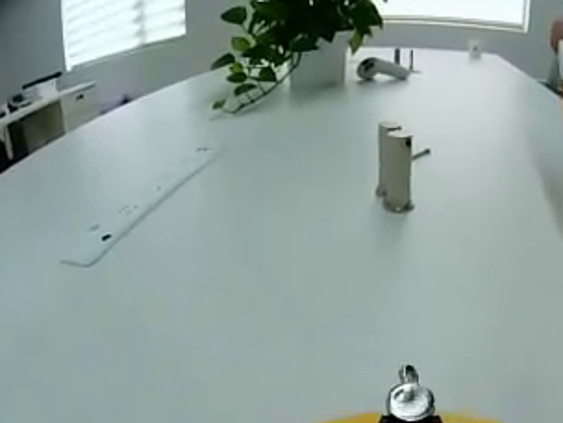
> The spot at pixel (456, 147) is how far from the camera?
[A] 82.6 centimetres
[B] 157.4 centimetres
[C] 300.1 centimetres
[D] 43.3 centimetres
D
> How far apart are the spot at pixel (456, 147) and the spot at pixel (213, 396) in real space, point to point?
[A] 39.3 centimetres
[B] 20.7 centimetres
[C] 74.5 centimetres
A
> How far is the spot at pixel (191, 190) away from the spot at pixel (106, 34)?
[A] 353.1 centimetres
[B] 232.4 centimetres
A
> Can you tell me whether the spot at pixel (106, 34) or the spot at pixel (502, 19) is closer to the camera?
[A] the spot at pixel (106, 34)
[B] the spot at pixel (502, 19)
B
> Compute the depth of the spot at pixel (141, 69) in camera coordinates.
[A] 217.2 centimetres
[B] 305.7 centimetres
B
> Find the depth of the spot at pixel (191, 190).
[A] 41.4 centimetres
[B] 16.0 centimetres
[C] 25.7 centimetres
A
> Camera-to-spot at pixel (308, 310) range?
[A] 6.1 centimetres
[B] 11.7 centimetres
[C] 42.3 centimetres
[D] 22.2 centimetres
D
